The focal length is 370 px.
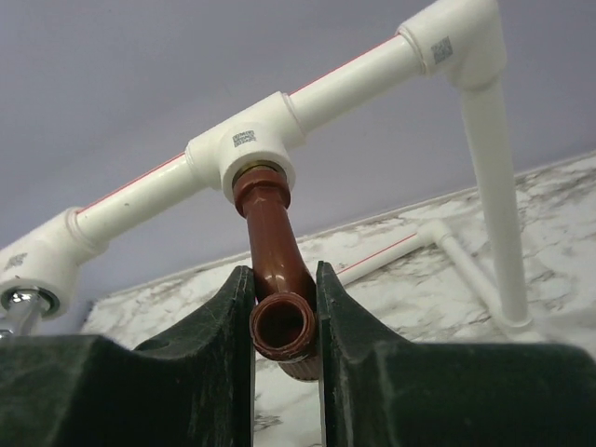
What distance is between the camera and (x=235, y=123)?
0.632 ft

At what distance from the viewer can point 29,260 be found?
0.197 metres

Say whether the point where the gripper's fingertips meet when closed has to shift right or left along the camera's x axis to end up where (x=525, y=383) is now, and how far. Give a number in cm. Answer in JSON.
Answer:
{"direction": "right", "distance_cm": 2.5}

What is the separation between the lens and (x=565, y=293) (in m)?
0.438

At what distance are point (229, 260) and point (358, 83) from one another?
2.090ft

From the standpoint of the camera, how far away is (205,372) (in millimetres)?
65

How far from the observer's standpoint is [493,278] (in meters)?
0.490

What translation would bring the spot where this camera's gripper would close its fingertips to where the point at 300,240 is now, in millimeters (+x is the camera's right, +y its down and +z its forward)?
(5, 9, 571)

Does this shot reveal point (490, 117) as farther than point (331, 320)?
Yes

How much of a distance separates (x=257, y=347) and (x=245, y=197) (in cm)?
7.7

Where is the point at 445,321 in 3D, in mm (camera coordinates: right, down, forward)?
(191, 126, 481)

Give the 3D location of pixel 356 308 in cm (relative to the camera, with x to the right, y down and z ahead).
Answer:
(1.5, 2.2, 9.7)

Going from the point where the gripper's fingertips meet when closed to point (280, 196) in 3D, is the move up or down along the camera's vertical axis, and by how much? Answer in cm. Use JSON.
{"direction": "up", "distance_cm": 3.3}

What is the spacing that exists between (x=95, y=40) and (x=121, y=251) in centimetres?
46.0

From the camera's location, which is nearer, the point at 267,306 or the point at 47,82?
the point at 267,306

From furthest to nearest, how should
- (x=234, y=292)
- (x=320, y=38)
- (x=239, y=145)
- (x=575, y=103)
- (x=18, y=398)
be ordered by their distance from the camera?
1. (x=575, y=103)
2. (x=320, y=38)
3. (x=239, y=145)
4. (x=234, y=292)
5. (x=18, y=398)

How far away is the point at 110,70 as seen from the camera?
0.507 metres

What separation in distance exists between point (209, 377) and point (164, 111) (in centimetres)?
55.8

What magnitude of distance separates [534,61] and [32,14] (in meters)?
0.651

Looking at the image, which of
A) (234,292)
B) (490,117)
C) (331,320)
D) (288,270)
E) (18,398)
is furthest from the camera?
(490,117)

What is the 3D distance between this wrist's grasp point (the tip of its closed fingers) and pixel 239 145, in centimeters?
6.8

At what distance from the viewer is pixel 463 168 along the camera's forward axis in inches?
23.77

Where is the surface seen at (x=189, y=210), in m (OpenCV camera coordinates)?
(-0.214, -0.029, 0.702)

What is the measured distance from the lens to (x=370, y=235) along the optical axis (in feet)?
2.122

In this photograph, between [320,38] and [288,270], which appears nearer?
[288,270]

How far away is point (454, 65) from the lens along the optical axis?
0.188m

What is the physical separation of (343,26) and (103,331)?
771mm
